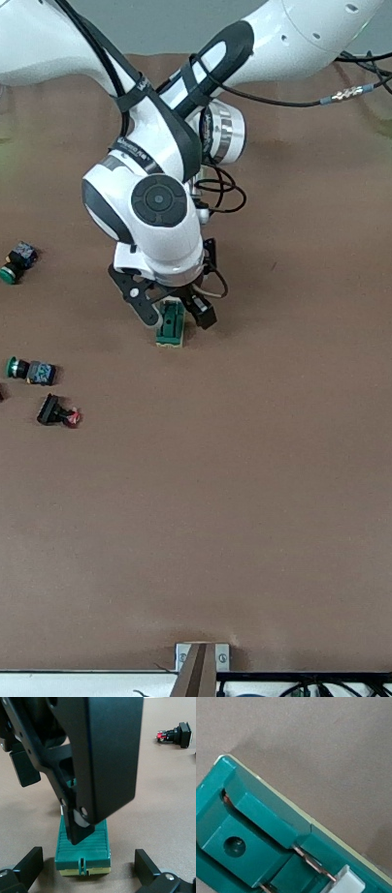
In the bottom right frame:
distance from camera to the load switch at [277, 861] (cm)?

12.9cm or so.

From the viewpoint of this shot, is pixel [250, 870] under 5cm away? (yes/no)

No.

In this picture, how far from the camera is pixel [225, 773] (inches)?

5.7in from the camera.

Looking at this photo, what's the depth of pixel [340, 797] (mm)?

169mm, roughly.

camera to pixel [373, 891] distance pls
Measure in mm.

The depth is 146mm.

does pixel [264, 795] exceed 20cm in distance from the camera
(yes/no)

No.

